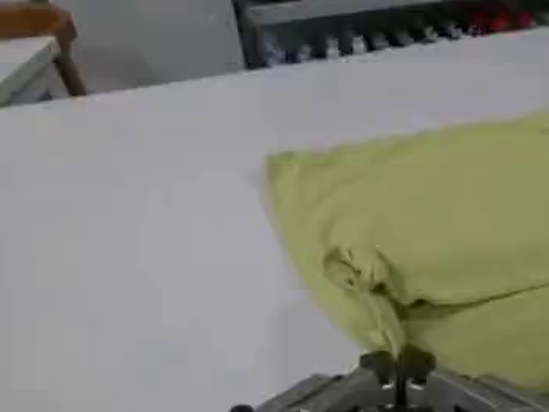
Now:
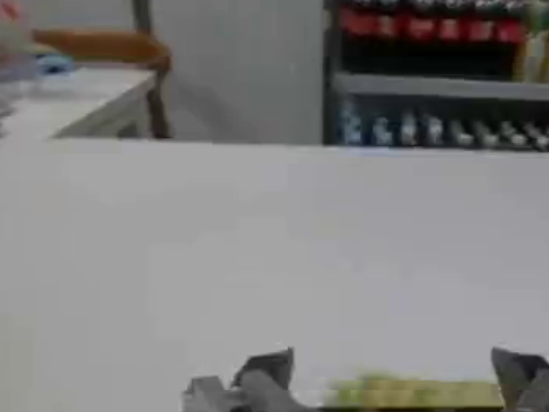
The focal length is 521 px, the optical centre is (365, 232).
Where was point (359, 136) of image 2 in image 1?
[283, 63]
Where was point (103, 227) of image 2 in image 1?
[34, 185]
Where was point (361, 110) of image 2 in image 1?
[281, 41]
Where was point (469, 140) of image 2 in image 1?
[394, 47]
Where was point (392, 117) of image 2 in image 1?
[314, 41]
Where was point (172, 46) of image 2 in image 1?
[69, 10]
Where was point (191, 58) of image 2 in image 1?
[94, 20]
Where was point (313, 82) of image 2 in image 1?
[229, 22]
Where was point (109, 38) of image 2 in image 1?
out of view
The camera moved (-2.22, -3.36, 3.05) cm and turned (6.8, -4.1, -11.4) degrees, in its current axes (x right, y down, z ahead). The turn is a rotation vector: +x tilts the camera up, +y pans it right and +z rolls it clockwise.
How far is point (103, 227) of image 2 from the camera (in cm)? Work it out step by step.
Match in image 1: (34, 185)
Lens distortion: small
Corrected for the turn = (34, 185) rotated by (-6.8, 4.1, 11.4) degrees = (96, 190)
Disparity in y = 190 - 227 = -37 px
Pixels from centre = 190 - 232 = -42 px
Depth = (focal length · move down - pixels from centre · move ahead) / disparity = (521 · (-3.36) - (-42) · 3.05) / (-37) = (-1750.56 - (-128.1)) / (-37) = -1622.46 / (-37) = 43.9 cm
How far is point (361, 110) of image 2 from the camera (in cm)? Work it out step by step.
Match in image 1: (281, 41)
Lens distortion: small
Corrected for the turn = (281, 41) rotated by (-6.8, 4.1, 11.4) degrees = (353, 101)
Disparity in y = 101 - 110 = -9 px, too small to triangulate
Estimated depth ≈ 153.3 cm
